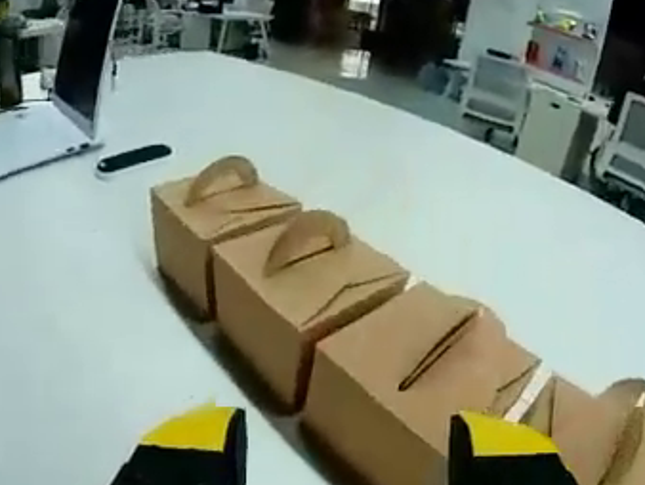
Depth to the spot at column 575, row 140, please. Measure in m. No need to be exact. 2.4 meters
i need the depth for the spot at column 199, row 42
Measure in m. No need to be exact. 5.4 meters
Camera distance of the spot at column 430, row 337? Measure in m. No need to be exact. 0.2 meters
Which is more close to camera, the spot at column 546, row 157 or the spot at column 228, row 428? the spot at column 228, row 428
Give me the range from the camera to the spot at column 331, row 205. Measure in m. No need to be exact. 0.5 meters
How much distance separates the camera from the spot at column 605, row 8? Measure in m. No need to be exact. 2.4 meters
